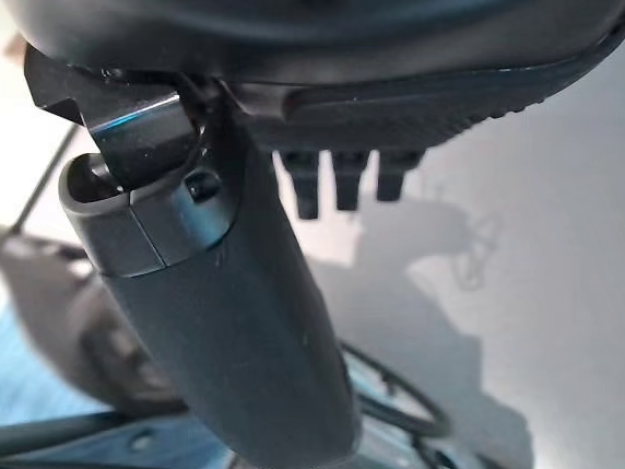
Measured from the camera, is the spot at pixel x=243, y=106 farther than the spot at pixel x=479, y=295?
A. No B. Yes
-> A.
How long would a straight line from the spot at pixel x=479, y=295 to the spot at pixel x=243, y=106 be?
A. 34.1 centimeters B. 67.7 centimeters C. 17.2 centimeters D. 8.7 centimeters
-> B.
camera distance: the spot at pixel x=502, y=37 less than the spot at pixel x=319, y=140?
A. No B. Yes
-> B.
For this image, determine the depth of the spot at pixel x=207, y=139.
A. 6.1 centimeters B. 3.2 centimeters C. 0.9 centimeters D. 1.6 centimeters
-> A.
How far into the scene is the spot at pixel x=232, y=219, counting from the camera?
A. 1.3 centimeters B. 6.3 centimeters C. 13.8 centimeters D. 2.9 centimeters
-> B.
